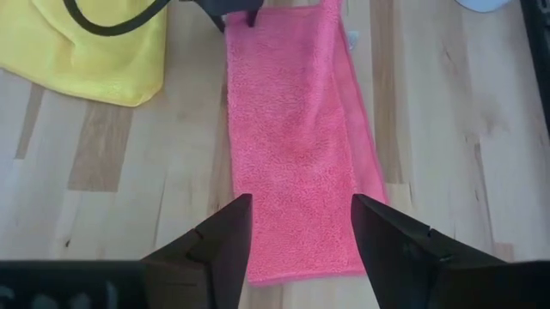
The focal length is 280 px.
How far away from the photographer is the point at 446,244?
0.215ft

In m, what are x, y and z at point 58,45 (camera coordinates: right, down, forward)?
(-0.226, -0.115, 0.287)

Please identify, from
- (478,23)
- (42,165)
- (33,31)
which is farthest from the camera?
(478,23)

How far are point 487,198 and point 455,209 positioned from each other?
4.4cm

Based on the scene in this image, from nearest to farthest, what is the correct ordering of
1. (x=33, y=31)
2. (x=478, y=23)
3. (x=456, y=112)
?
(x=33, y=31), (x=456, y=112), (x=478, y=23)

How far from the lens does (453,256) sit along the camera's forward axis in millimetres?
60

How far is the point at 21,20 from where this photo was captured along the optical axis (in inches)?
11.39

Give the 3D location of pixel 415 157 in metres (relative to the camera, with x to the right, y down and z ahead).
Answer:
(0.157, 0.001, 0.315)

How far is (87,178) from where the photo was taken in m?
0.267

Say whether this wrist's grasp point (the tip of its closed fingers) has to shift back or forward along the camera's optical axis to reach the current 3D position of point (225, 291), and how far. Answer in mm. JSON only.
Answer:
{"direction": "back", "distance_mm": 39}

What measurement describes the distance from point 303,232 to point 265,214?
0.041 m

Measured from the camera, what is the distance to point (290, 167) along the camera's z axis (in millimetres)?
277

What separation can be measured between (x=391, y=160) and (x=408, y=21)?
0.636ft

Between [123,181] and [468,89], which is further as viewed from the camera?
[468,89]

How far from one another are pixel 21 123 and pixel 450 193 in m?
0.452

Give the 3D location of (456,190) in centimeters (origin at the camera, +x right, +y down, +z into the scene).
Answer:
(20.2, 3.8, 31.0)

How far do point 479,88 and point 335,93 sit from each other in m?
0.191

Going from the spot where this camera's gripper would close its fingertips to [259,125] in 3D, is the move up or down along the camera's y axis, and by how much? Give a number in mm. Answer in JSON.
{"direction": "up", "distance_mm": 51}

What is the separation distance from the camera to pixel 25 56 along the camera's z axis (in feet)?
0.927

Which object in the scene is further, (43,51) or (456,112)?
(456,112)

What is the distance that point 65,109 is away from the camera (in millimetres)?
281

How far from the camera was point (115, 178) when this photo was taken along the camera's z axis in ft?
0.884

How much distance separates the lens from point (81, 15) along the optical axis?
294 millimetres

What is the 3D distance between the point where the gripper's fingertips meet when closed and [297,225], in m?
0.165

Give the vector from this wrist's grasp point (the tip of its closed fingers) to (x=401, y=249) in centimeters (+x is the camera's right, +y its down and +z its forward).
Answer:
(2.1, 0.5, -3.8)

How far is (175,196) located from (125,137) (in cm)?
7.9
